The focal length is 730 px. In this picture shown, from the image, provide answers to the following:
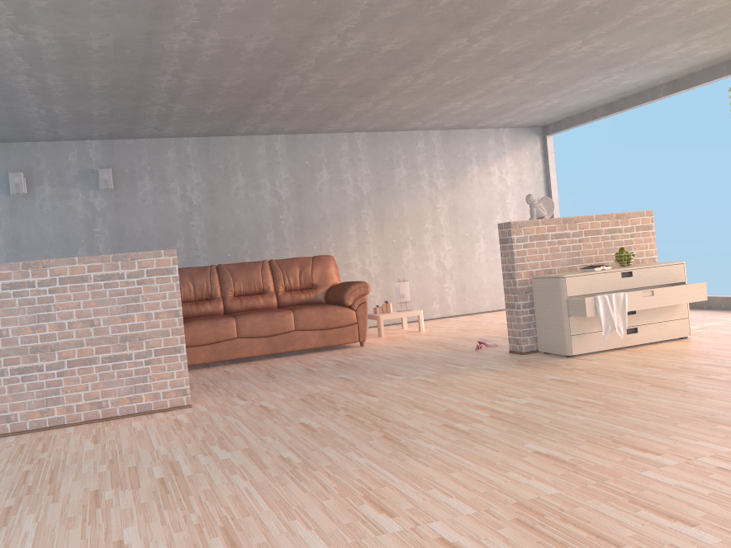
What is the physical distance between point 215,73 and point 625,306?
365cm

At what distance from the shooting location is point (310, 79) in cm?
635

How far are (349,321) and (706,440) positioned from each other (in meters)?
4.57

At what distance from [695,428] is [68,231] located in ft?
22.4

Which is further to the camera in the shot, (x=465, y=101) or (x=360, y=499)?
(x=465, y=101)

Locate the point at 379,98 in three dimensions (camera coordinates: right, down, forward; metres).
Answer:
(0.14, -1.77, 7.36)

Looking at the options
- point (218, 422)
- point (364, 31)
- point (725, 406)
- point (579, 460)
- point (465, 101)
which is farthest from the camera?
point (465, 101)

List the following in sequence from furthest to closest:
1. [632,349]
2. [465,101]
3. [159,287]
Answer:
1. [465,101]
2. [632,349]
3. [159,287]

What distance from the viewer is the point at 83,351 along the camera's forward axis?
4.67 metres

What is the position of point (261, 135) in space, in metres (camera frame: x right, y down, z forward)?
(-1.25, -1.66, 8.78)

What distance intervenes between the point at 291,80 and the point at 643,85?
401 centimetres

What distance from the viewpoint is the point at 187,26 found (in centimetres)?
471

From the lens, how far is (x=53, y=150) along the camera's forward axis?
315 inches

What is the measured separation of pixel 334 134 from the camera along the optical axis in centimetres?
909

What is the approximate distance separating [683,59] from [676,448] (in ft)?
16.9

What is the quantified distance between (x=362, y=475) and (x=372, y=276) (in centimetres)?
632

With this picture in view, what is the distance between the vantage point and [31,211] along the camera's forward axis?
26.0 feet

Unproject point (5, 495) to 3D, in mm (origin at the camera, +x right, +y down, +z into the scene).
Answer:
(-1556, 958, 3204)

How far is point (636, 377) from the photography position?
4.42 metres

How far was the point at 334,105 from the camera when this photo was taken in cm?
748

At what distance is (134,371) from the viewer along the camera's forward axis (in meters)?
4.77

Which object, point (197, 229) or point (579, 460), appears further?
point (197, 229)

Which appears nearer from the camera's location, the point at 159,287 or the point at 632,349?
the point at 159,287
